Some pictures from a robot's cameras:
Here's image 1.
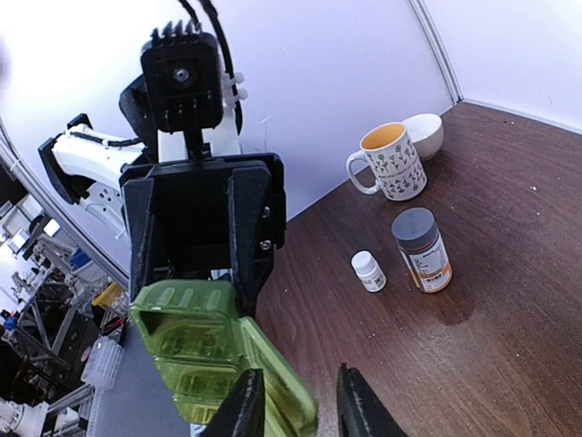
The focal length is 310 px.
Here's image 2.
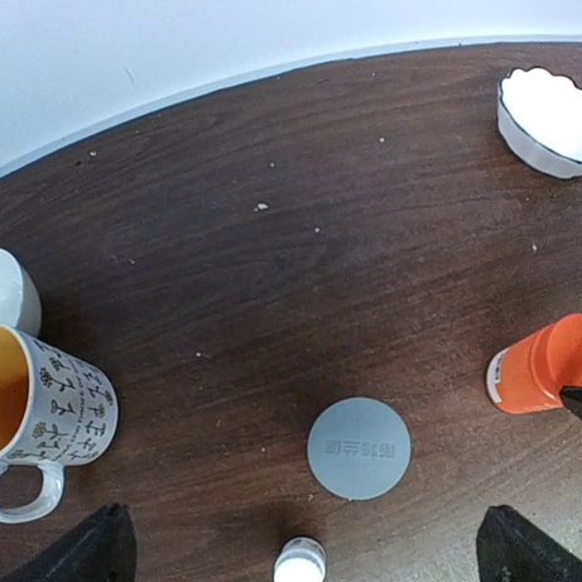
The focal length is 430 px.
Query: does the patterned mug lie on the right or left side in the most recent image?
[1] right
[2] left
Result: 2
